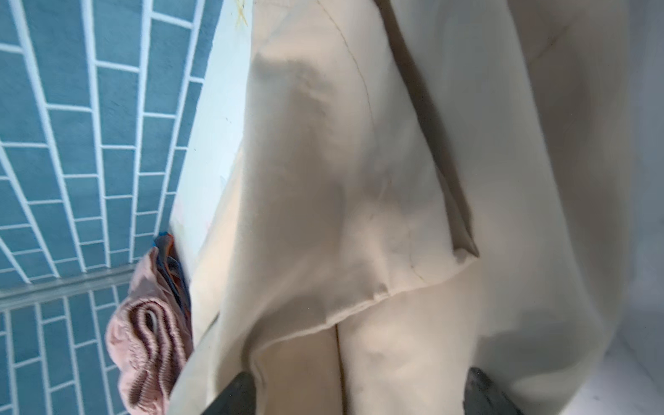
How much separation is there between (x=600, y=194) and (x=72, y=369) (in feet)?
2.794

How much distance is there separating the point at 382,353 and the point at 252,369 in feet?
0.195

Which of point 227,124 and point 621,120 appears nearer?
point 621,120

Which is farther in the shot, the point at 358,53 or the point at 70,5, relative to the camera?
the point at 70,5

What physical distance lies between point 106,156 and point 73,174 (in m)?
0.053

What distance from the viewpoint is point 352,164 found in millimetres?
116

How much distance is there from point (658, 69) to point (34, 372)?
0.887 m

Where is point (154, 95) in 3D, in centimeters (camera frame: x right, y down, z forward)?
(-20.3, -12.0, 34.9)

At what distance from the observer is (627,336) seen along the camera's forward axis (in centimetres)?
7.4

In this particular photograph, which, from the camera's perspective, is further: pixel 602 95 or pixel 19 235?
pixel 19 235

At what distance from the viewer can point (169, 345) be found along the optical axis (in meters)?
0.425

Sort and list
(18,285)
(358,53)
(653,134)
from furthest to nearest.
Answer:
(18,285) → (358,53) → (653,134)

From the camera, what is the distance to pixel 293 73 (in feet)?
0.400

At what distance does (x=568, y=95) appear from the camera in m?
0.081

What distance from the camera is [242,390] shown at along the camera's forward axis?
3.31 inches

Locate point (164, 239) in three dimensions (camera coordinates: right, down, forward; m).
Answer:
(-0.290, 0.054, 0.519)

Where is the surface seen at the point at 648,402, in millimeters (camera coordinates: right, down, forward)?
(91, 52, 71)

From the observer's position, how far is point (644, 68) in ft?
0.227

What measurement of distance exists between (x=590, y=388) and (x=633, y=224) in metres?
0.051

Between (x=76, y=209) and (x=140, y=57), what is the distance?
29.5 cm

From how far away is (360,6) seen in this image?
0.346ft

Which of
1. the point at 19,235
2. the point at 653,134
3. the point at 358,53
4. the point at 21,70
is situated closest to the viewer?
the point at 653,134

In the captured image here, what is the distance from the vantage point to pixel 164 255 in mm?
502
